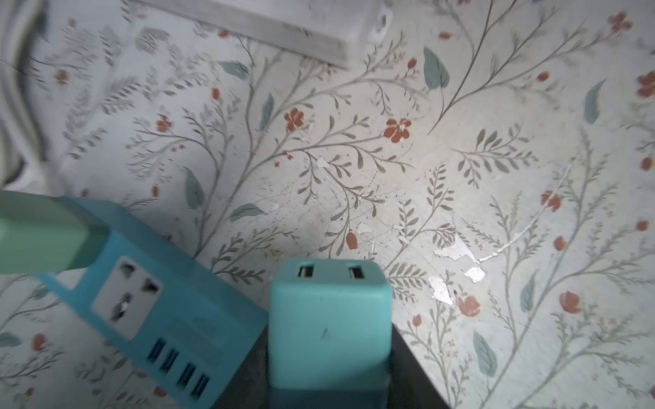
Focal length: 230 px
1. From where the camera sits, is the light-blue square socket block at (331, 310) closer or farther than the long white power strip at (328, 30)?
closer
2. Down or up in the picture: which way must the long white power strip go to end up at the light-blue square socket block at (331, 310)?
down
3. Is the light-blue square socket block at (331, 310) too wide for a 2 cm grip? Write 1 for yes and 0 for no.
1
